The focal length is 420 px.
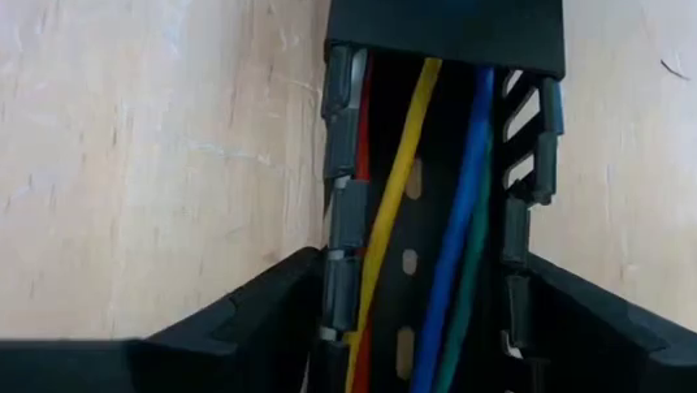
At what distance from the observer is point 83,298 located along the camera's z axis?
0.349ft

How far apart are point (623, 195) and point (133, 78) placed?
0.154 m

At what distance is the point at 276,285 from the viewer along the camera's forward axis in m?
0.080

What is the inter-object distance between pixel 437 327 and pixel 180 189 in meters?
0.076

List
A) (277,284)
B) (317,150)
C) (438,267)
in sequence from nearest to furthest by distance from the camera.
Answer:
(277,284) < (438,267) < (317,150)

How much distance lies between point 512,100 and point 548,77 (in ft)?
0.045

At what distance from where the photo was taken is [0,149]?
11.6 centimetres

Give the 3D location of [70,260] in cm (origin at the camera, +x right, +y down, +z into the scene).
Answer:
(-6.9, 1.6, 10.9)

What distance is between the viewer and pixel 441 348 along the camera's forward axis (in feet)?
0.327

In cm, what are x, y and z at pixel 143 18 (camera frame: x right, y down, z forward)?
(-6.2, -5.4, 13.1)

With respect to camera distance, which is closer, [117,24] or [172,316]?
[172,316]

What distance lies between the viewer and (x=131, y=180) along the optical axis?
0.116 m

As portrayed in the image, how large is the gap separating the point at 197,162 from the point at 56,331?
0.172 feet

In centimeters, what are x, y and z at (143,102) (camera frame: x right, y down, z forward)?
(-5.8, -2.7, 12.3)

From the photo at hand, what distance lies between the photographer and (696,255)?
125 mm

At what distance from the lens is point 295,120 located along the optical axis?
12.6cm

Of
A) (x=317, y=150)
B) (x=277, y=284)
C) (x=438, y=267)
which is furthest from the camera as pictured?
(x=317, y=150)

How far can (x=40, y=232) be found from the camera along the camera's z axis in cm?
11.0

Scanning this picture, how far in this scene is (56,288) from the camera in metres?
0.107

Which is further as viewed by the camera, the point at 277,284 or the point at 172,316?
the point at 172,316

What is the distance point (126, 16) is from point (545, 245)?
14.4 cm

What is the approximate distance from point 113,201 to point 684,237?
0.556 feet
